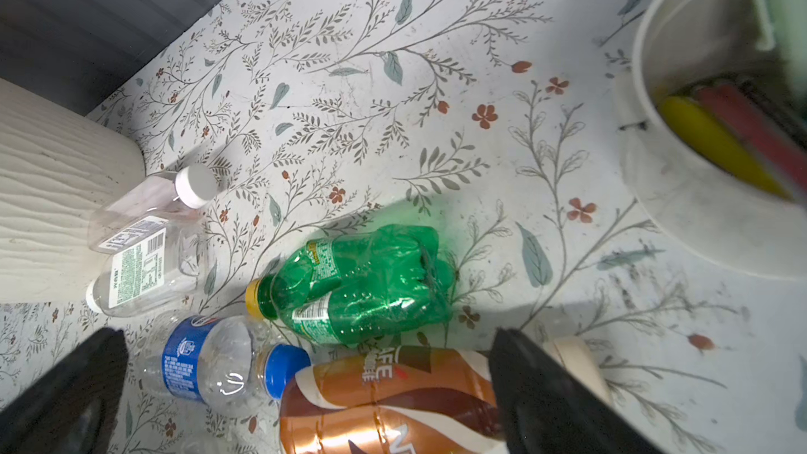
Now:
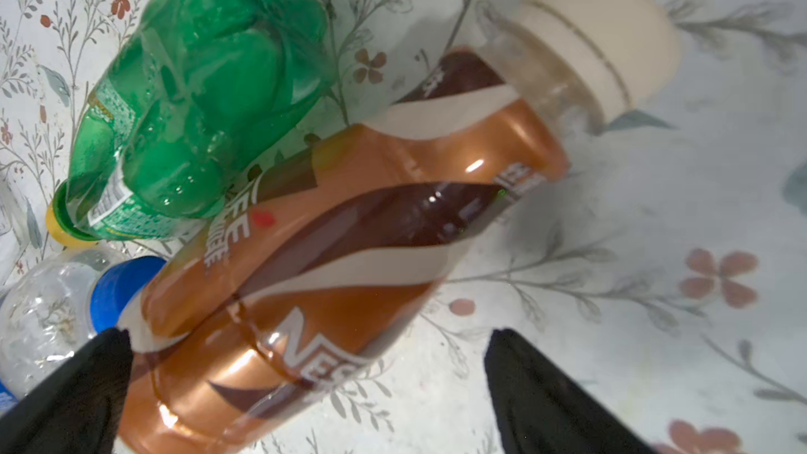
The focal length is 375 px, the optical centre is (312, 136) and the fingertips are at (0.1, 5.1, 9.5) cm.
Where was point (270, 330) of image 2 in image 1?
[389, 428]
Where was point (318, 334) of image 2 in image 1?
[410, 443]
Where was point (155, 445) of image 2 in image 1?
out of view
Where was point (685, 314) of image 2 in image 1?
out of view
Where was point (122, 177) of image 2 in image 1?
[326, 307]
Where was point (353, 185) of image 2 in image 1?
[448, 382]
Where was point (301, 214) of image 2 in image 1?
[420, 381]
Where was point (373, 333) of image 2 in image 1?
out of view
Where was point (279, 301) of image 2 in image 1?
[398, 416]
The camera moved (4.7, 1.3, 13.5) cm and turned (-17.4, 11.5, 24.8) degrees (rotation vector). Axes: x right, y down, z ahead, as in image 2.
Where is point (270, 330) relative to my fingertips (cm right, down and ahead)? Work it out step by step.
Match in image 1: (389, 428)
Lens distortion: small, but non-square pixels can throw off triangulation
Depth: about 8.5 cm
Right of the camera: about -1.0 cm
Down from the camera: about 4.1 cm
Offset = (right, down, depth) - fingertips = (-1.0, 4.1, 8.5) - (0.1, 5.1, 9.5) = (-1.1, -1.0, -1.0) cm
Would closing now pinch that exact spot? maybe
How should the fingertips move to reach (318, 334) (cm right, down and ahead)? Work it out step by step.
Match in image 1: (410, 443)
Lens distortion: small, but non-square pixels can throw off triangulation
Depth: about 8.3 cm
Right of the camera: about 0.1 cm
Down from the camera: about 4.1 cm
Offset = (right, down, depth) - fingertips = (0.1, 4.1, 8.3) - (0.1, 5.1, 9.5) = (0.0, -1.0, -1.2) cm
Would closing now pinch that exact spot? maybe
